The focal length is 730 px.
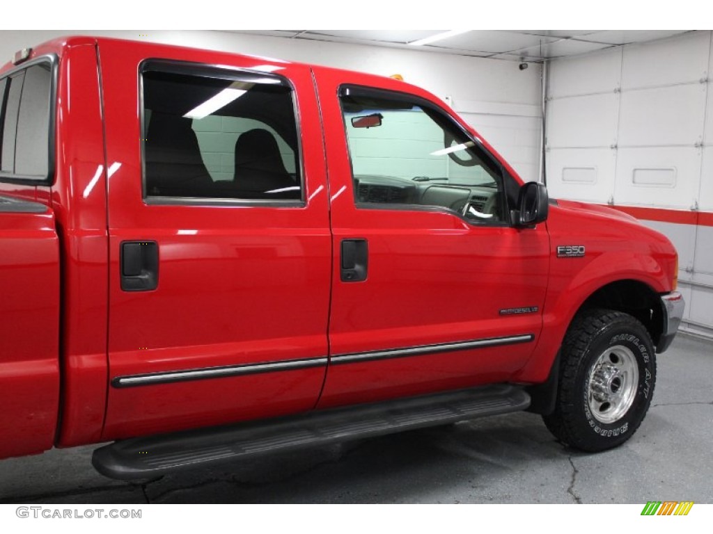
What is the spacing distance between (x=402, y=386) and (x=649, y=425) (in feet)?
7.20

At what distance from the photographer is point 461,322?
3629 mm

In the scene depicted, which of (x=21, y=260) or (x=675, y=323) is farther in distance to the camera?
(x=675, y=323)

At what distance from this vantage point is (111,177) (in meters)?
2.75

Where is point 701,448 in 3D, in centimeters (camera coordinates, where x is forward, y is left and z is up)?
(446, -210, -110)

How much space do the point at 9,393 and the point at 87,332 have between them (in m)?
0.33

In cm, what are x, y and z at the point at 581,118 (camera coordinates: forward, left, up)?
(935, -287, 190)

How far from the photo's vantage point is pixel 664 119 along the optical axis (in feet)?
26.8

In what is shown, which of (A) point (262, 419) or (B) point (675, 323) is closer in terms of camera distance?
(A) point (262, 419)

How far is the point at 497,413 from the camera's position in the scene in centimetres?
379

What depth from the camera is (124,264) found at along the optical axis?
271 centimetres

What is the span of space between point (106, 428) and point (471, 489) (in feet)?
6.26

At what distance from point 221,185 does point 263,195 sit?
19cm

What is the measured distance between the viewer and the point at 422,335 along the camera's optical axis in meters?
3.50

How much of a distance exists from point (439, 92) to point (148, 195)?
700cm

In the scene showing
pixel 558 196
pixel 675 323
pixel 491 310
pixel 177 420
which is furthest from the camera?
pixel 558 196

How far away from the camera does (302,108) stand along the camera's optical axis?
3248 millimetres

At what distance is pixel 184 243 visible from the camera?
9.28ft

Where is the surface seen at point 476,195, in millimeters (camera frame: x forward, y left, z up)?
(3734, -612, 364)

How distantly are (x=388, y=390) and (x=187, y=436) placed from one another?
0.98 metres

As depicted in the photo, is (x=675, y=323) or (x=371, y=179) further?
(x=675, y=323)

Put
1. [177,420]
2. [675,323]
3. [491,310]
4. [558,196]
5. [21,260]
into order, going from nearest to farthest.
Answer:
[21,260] → [177,420] → [491,310] → [675,323] → [558,196]

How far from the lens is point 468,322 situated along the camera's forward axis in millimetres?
3652
